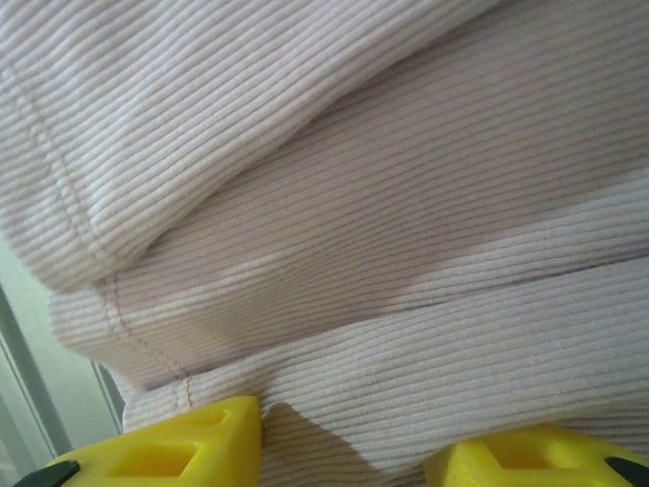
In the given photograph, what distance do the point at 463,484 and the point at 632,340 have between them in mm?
35

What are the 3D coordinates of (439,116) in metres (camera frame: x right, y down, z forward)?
(0.019, -0.021, 0.072)

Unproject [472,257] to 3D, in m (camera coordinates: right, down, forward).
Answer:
(0.026, 0.002, 0.077)

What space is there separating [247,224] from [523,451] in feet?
0.20

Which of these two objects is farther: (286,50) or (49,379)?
(49,379)

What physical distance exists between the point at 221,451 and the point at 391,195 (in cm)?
5.0

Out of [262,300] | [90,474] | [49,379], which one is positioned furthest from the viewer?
[49,379]

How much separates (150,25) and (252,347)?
2.48 inches

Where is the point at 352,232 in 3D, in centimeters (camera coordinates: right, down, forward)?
(0.5, -0.2, 7.8)

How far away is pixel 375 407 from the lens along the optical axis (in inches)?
3.08

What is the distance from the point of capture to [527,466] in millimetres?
70

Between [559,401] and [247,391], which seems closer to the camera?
[559,401]

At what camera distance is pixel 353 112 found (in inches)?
2.91

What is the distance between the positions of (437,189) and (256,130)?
0.03 metres

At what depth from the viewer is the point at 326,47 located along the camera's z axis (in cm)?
6.5

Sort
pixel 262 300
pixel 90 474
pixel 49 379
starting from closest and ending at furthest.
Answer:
pixel 90 474, pixel 262 300, pixel 49 379

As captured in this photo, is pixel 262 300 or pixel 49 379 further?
pixel 49 379

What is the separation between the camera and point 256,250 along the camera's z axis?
0.08 m

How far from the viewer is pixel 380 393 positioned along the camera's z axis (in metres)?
0.08

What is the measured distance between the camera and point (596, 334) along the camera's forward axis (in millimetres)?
69

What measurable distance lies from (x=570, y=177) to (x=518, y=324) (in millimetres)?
26

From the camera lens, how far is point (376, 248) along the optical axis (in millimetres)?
80

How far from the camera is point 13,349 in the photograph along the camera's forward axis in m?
0.12
